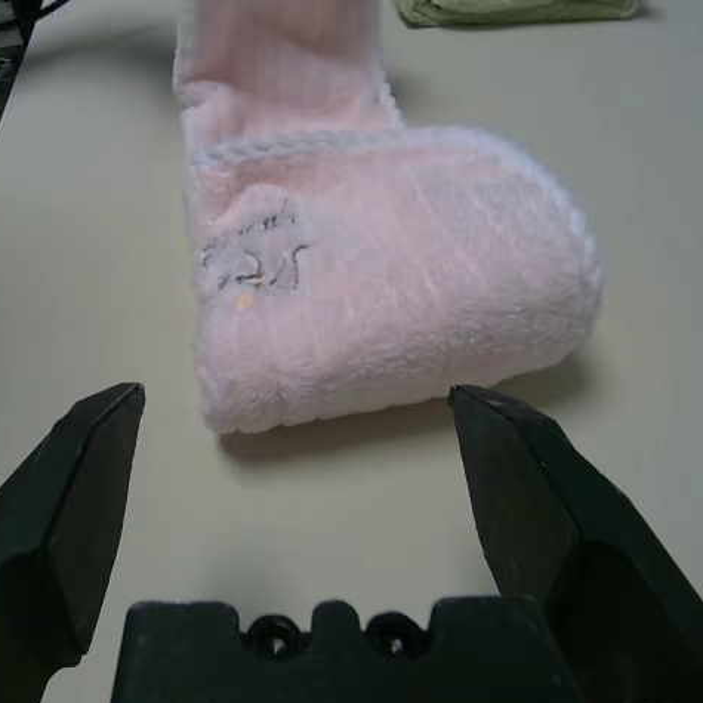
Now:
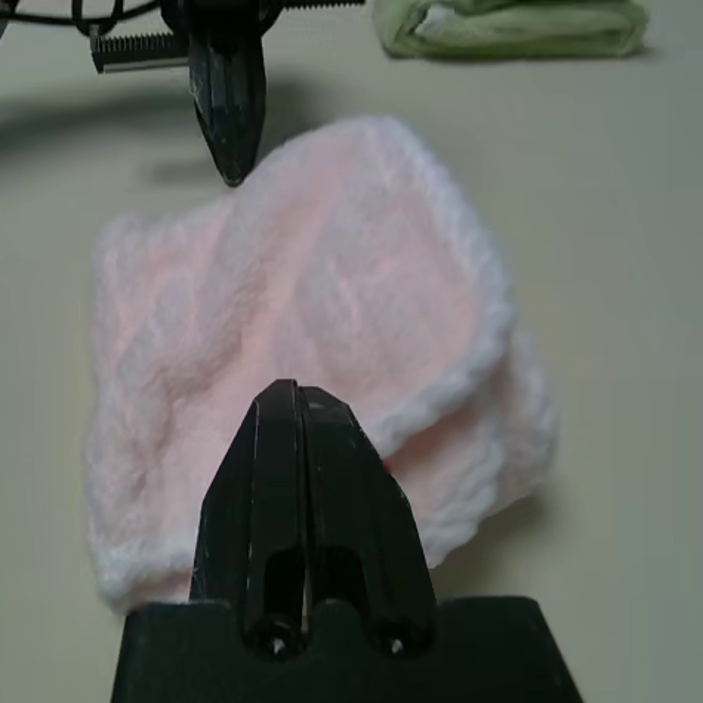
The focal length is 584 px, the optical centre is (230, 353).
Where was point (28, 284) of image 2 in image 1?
[74, 185]
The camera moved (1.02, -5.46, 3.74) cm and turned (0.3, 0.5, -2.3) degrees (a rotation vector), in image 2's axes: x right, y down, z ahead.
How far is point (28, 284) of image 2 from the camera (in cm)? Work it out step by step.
Match in image 1: (74, 185)
Lens distortion: small
Corrected for the turn = (74, 185) rotated by (-0.3, -0.5, 2.3) degrees = (76, 182)
Parallax in y = 182 − 284 = -102 px
Pixels from centre = 182 − 353 = -171 px
Depth = (focal length × move down − pixels from centre × move ahead) / parallax = (584 × (-5.46) − (-171) × 3.74) / (-102) = (-3188.64 − (-639.54)) / (-102) = -2549.1 / (-102) = 25.0 cm
